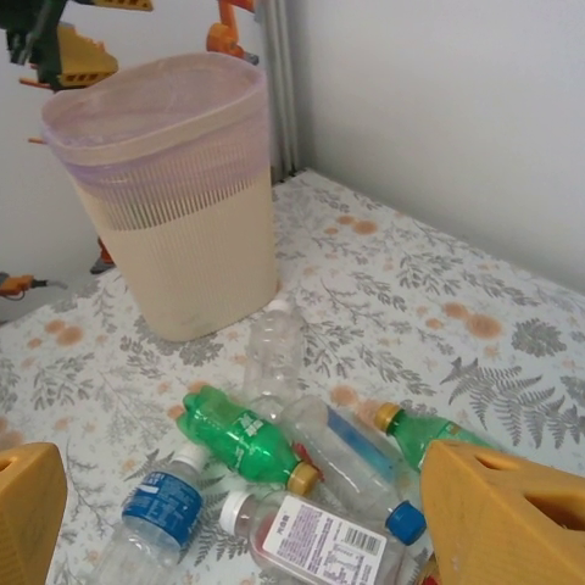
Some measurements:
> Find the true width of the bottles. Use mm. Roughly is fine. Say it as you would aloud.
Fifty-five millimetres.
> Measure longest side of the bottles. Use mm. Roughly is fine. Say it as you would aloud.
One hundred fifty-nine millimetres.
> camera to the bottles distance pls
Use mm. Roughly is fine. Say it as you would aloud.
Four hundred seventy millimetres.
